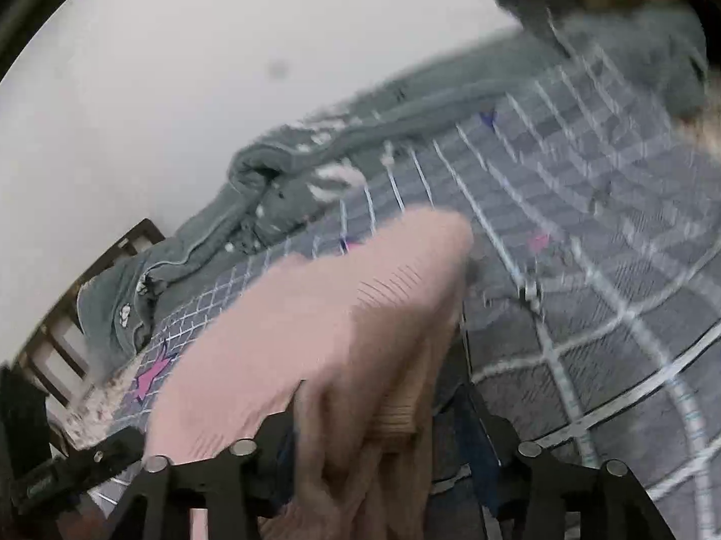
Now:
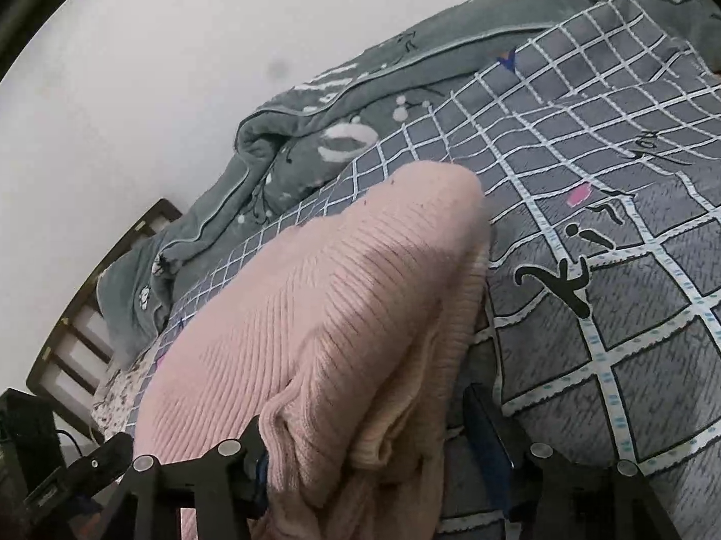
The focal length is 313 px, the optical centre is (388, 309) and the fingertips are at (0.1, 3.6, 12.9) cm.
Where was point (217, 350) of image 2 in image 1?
[227, 364]
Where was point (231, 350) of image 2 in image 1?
[242, 365]
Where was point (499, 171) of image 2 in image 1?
[475, 220]
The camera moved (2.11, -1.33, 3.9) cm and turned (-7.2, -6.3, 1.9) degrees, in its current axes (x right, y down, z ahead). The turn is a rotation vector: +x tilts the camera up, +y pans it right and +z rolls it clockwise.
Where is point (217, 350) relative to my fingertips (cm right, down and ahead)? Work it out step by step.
Same point in image 1: (227, 364)
Lens distortion: too large to triangulate
Estimated depth ≈ 13.4 cm
Right of the camera ≈ -8.3 cm
Down from the camera ≈ 1.9 cm
Offset = (right, down, depth) - fingertips = (-8.3, 1.9, 13.4) - (0.1, 3.6, 12.9) = (-8.4, -1.7, 0.5) cm
Would the fingertips close on that exact spot? no
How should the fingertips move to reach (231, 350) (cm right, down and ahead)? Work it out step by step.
Same point in image 1: (242, 365)
Lens distortion: too large to triangulate
Estimated depth ≈ 13.1 cm
Right of the camera ≈ -7.3 cm
Down from the camera ≈ 1.9 cm
Offset = (right, down, depth) - fingertips = (-7.3, 1.9, 13.1) - (0.1, 3.6, 12.9) = (-7.4, -1.7, 0.2) cm
Would the fingertips close on that exact spot? no
